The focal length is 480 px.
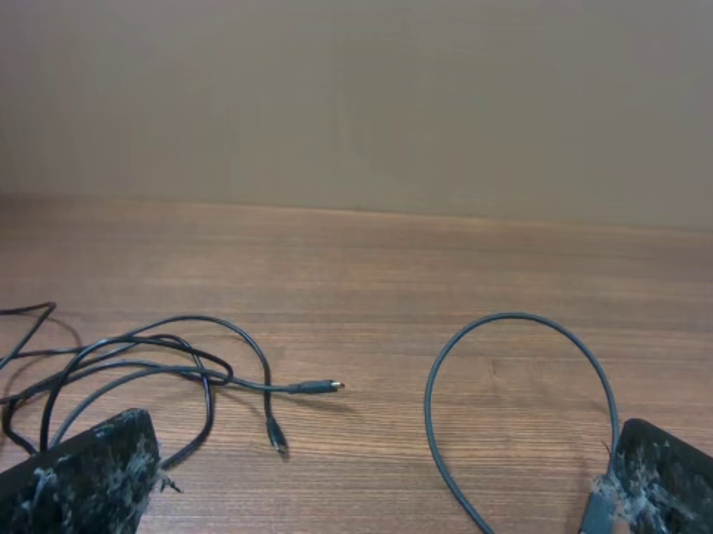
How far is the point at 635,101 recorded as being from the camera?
534mm

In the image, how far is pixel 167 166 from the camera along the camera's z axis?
63.1 cm

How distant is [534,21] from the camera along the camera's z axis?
0.505 metres

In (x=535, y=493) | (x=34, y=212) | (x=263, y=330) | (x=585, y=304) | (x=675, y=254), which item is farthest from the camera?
(x=34, y=212)

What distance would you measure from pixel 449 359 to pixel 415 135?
30.9 cm

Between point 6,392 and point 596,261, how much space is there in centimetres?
54.5

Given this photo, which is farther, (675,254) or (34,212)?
(34,212)

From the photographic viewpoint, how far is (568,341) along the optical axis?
396 mm

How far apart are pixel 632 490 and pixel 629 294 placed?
436mm

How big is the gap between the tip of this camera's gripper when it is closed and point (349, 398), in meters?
0.251

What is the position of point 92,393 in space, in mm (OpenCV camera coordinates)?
(-179, 87, 341)

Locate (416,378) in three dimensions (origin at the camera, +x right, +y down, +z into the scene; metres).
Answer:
(0.045, 0.083, 0.355)

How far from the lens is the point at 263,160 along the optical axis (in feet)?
2.017

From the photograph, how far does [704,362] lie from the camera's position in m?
0.372

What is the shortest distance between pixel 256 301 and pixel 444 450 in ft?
0.724

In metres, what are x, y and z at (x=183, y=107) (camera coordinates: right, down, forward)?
(-0.205, -0.190, 0.590)

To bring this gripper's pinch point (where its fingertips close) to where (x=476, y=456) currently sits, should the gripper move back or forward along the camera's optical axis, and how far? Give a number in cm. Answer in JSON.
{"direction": "forward", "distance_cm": 20.0}

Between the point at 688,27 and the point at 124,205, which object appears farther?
the point at 124,205

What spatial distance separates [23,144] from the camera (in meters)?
0.632

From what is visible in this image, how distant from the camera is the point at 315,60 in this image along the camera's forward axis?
54.9cm

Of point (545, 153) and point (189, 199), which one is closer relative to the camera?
point (545, 153)

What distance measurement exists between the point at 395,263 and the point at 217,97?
292 millimetres

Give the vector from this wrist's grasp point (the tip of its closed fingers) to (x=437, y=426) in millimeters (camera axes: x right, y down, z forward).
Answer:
(47, 72, 222)

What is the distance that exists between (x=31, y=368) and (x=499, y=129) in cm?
51.2

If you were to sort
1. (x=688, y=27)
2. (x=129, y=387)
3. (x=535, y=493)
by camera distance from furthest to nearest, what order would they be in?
(x=688, y=27)
(x=129, y=387)
(x=535, y=493)

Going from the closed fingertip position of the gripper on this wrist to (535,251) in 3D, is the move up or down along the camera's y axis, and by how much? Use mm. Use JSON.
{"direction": "up", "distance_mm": 52}

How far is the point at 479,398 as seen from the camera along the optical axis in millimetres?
338
